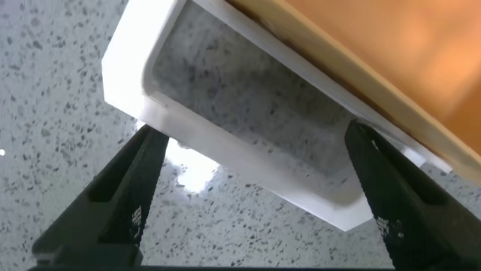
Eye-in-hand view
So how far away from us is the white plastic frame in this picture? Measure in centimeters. 9.7cm
